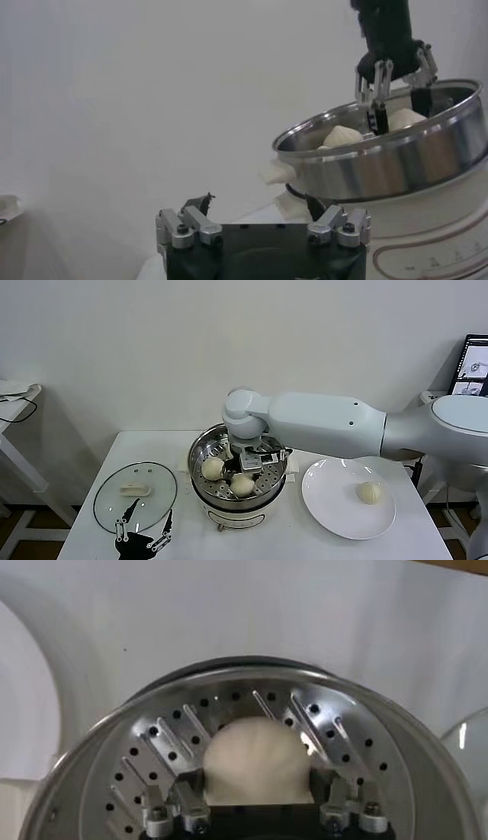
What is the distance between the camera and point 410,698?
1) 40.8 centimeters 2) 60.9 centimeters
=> 1
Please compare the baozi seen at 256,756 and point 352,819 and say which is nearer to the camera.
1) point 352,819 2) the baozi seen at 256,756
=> 1
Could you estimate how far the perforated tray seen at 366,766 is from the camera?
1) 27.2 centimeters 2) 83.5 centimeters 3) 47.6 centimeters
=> 1
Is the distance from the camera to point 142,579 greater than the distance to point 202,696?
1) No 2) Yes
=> 2
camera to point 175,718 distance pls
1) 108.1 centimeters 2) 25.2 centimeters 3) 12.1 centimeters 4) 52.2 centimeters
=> 2
